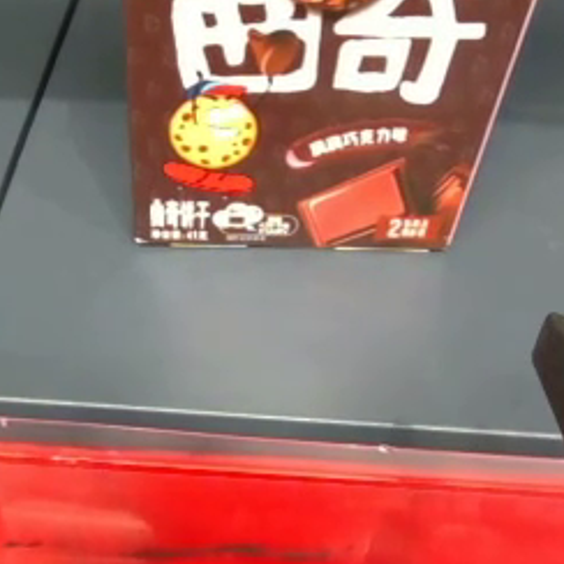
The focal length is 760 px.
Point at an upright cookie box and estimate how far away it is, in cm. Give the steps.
Pixel: (308, 93)
Endpoints: (128, 97), (502, 97)
Apparent span = 502 - 128 = 374 px
Actual span: about 8.8 cm
Distance = focal length * actual span / apparent span = 760 * 8.8 / 374 = 17.9 cm
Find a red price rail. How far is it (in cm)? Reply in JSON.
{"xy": [384, 518], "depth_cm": 17.6}
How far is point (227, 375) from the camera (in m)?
0.190
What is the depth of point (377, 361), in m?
0.193
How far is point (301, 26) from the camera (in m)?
0.165
